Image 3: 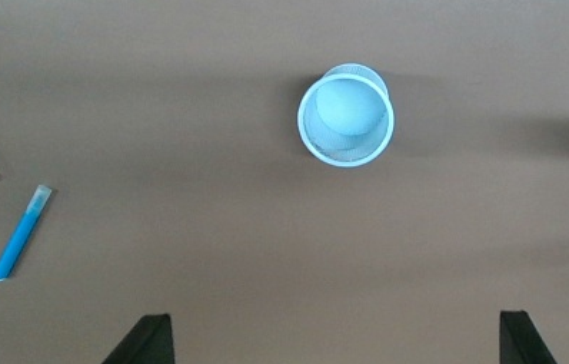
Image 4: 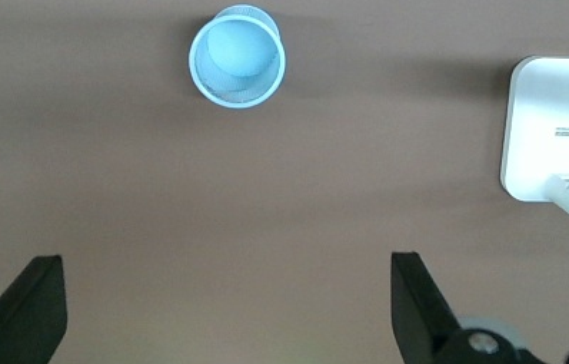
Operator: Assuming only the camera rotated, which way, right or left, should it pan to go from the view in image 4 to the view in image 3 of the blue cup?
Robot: left
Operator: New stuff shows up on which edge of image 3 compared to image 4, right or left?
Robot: left
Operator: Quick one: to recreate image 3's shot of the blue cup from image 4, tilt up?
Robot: yes
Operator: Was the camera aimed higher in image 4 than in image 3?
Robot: no
